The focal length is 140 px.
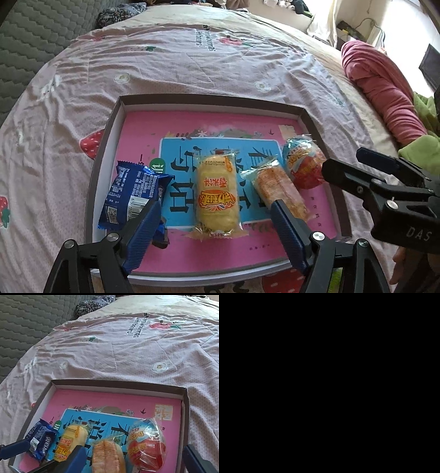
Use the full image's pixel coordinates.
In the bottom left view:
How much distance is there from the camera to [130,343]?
395 mm

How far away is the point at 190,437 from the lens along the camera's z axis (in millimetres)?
178

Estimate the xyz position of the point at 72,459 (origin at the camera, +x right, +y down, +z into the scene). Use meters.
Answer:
(-0.029, 0.053, 0.089)

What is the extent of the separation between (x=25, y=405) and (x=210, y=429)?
44.4 cm

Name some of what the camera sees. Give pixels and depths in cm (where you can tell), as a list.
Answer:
- orange cracker pack [108, 472]: 15.2 cm
- yellow cake pack [70, 440]: 20.1 cm
- shallow box [119, 383]: 26.8 cm
- grey quilted backrest [11, 317]
- blue biscuit pack [40, 439]: 22.3 cm
- bedsheet [182, 351]: 31.1 cm

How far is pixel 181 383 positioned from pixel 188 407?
0.249 feet

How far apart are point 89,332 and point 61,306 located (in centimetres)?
59.8

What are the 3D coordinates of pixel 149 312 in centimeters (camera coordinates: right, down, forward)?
(17.4, -35.6, 60.2)

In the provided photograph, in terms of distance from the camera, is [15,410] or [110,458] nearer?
[110,458]

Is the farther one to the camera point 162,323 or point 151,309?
point 151,309

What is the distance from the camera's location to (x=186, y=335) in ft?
1.239

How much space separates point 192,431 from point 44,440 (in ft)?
0.856

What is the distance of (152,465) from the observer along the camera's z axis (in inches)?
5.10

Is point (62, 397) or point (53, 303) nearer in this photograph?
point (62, 397)

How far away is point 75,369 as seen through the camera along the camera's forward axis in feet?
1.230

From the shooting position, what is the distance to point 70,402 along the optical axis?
303 mm

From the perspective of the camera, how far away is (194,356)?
285 mm

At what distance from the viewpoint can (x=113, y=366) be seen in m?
0.341
